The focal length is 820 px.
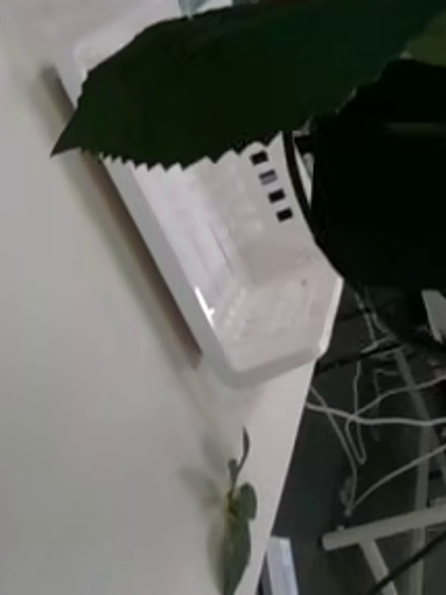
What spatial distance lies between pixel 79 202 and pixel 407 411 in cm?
386.0

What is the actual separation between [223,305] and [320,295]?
105 mm

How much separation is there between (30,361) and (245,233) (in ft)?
1.450

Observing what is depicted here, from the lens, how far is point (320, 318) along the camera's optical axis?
2.694ft

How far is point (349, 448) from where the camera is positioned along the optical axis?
3.519 meters

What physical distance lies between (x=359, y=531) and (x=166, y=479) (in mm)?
2430

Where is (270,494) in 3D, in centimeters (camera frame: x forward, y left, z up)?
(85.9, -5.1, -20.6)

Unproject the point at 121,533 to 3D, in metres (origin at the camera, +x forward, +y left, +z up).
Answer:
(0.600, 0.071, -0.169)

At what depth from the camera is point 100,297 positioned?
2.218 ft

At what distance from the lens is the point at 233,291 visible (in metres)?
0.907

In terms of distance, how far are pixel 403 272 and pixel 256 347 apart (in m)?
0.579

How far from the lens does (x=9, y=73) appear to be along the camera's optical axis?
655 mm

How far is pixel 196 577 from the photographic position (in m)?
0.673

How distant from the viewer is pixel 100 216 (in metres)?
0.717

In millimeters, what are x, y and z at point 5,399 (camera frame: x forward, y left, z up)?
(536, 136, -64)

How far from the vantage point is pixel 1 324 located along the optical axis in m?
0.554

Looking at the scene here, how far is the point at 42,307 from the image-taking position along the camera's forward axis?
1.966 feet

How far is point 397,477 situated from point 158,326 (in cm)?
330.8
